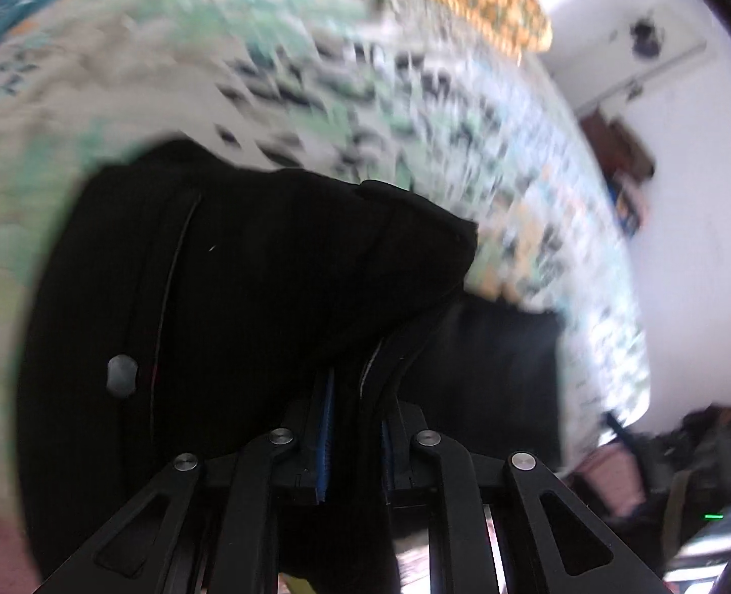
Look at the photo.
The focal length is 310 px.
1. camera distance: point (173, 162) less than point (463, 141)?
Yep
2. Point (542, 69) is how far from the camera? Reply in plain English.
It's about 88cm away.
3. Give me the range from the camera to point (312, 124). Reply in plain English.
Roughly 23cm.
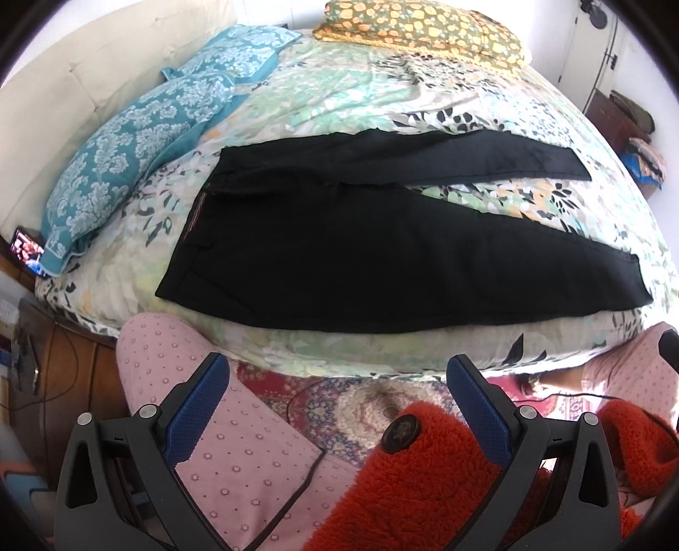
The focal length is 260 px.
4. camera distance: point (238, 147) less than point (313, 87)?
Yep
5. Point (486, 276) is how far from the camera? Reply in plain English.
It's about 30cm away.
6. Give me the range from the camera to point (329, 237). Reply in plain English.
Roughly 34cm.
